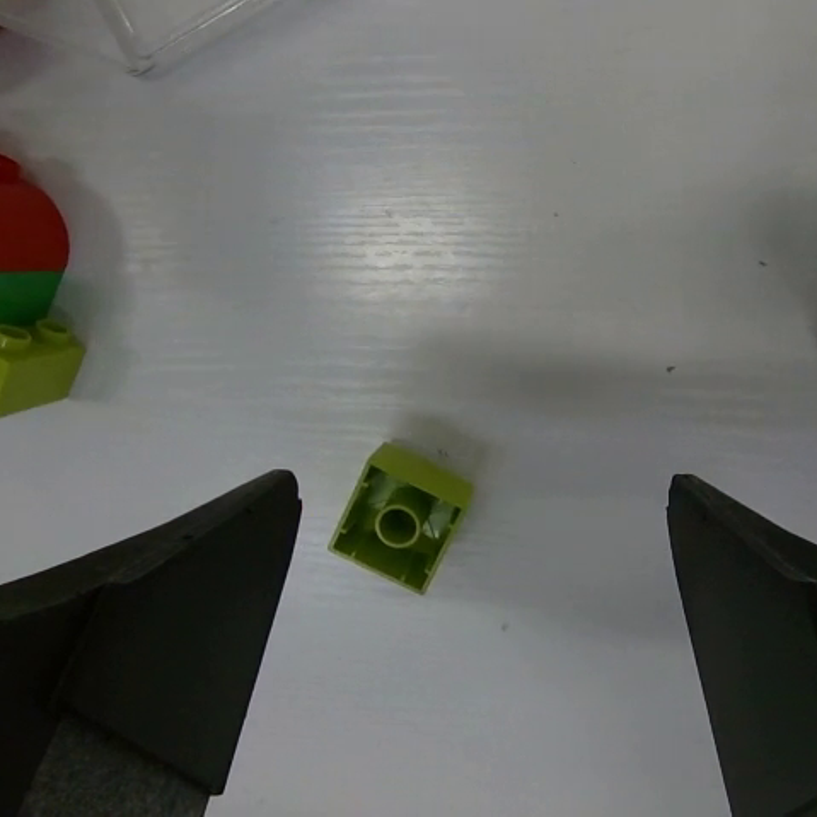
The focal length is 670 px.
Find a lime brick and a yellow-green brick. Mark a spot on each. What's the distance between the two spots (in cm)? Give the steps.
Lime brick: at (406, 509), depth ≈ 19.3 cm
Yellow-green brick: at (4, 372), depth ≈ 18.2 cm
Gap in the image plane ≈ 11.6 cm
Depth gap = 19.3 − 18.2 = 1.1 cm
Straight-line distance = √(gap in the image plane² + depth gap²) = √(11.6² + 1.1²) = 11.7 cm
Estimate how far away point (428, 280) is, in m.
0.199
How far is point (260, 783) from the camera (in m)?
0.241
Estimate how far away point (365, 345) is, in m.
0.205
